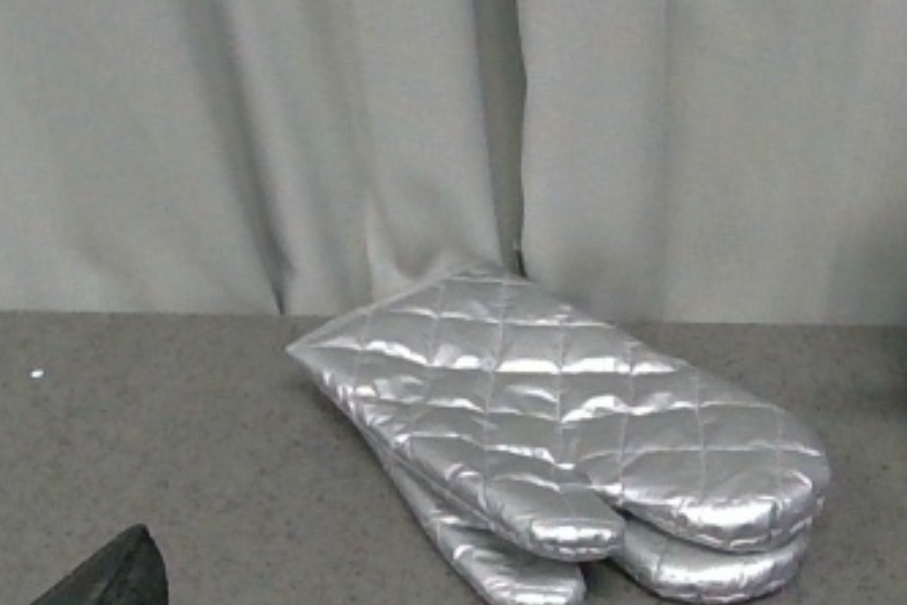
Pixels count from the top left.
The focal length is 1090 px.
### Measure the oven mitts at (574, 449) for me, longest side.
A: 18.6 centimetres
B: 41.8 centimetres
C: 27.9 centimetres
C

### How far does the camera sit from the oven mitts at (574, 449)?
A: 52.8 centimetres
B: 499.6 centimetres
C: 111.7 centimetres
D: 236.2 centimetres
A

